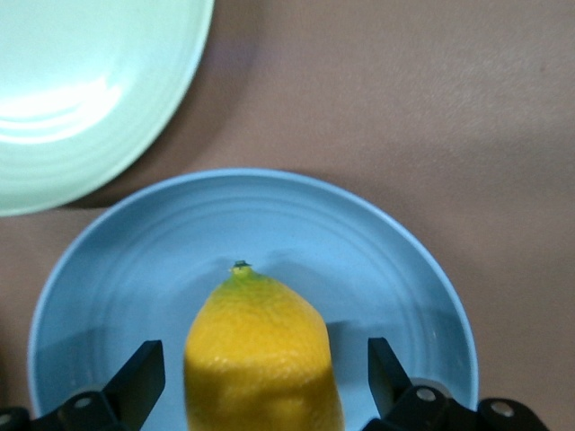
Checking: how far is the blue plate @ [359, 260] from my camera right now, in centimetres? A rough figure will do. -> ~15cm
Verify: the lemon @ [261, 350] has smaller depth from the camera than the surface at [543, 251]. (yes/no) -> yes
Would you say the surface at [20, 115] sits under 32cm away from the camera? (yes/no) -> yes
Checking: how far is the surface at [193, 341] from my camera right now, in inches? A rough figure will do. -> ~5in
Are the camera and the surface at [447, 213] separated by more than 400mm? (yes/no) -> no
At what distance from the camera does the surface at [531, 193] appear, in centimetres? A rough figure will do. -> ~15cm
